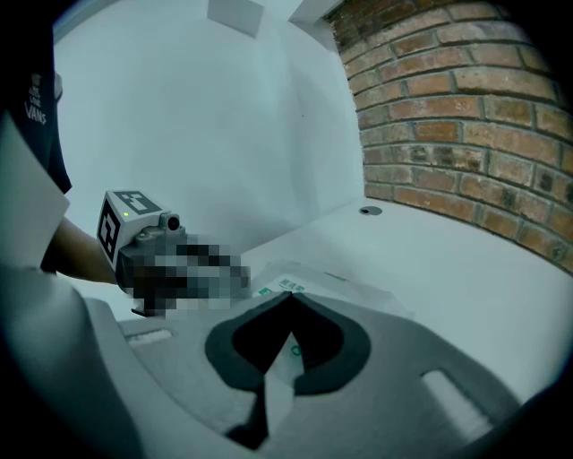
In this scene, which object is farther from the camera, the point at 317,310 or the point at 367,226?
the point at 367,226

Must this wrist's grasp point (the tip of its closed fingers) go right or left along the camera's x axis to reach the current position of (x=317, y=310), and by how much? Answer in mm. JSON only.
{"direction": "right", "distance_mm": 24}

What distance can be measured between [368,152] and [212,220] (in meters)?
0.532

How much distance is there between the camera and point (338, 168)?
1.292 feet

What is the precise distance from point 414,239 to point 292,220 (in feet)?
1.102

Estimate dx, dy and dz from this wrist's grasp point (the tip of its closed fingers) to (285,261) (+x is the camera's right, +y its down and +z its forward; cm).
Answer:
(-0.2, 1.7, 16.6)

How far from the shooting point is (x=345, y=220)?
355mm

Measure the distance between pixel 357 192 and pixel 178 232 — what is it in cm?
51.3

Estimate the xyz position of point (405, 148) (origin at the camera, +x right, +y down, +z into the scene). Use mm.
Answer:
(312, -212, 269)

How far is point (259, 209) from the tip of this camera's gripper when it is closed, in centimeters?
31.9

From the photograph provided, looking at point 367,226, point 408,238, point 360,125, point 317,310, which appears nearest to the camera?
point 317,310

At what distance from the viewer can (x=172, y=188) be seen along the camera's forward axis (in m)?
0.295

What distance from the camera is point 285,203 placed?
0.417 m

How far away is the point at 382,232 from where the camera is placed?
0.887ft

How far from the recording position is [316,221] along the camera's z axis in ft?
1.276

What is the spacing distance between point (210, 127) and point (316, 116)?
28.8 cm

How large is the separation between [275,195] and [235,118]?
0.245 metres

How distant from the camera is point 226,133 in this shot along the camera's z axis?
0.299 meters

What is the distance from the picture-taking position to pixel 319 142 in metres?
0.346

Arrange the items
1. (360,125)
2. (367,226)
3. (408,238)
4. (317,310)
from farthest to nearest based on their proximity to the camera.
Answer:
(360,125)
(367,226)
(408,238)
(317,310)

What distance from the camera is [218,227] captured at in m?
0.373

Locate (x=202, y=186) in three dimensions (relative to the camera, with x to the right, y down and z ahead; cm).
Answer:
(-23.4, -11.1, 32.3)

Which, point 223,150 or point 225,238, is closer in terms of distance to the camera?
point 223,150

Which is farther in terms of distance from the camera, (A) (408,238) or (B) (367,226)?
(B) (367,226)

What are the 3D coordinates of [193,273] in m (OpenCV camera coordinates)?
(-0.091, 0.045, 0.110)

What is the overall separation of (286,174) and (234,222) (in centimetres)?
21.2
